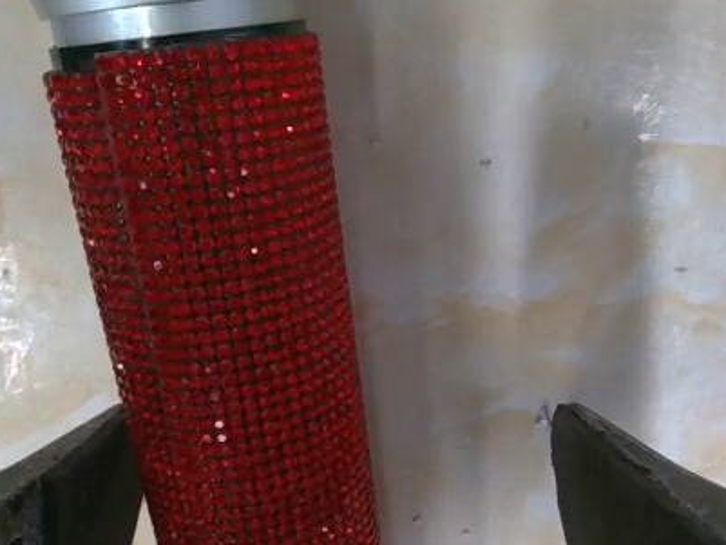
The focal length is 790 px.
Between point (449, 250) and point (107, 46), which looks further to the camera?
point (449, 250)

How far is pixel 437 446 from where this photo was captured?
0.510 ft

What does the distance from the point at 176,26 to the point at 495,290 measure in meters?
0.075

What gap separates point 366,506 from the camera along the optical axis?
0.126m

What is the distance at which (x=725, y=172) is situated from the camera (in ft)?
0.442

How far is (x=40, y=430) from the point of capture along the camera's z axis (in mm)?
164

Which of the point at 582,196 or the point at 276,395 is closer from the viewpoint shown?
the point at 276,395

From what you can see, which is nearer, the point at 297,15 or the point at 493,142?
the point at 297,15

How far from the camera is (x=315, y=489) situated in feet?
0.382

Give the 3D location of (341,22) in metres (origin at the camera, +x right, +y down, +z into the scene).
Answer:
(-0.004, -0.042, 0.134)

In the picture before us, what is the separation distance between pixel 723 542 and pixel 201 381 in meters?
0.068

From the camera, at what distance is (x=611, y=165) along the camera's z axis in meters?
0.136

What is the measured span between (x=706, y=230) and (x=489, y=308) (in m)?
0.041

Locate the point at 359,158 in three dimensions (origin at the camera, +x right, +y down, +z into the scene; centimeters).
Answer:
(-0.1, -2.0, 14.1)

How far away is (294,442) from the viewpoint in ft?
0.371

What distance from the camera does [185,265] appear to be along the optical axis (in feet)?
0.343

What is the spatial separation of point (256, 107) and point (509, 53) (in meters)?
0.052

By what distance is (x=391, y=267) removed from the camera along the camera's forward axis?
0.478 ft

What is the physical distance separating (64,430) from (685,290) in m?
0.127

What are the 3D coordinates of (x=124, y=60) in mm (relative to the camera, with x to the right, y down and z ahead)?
(-29, -26, 97)

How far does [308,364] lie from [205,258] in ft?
0.071
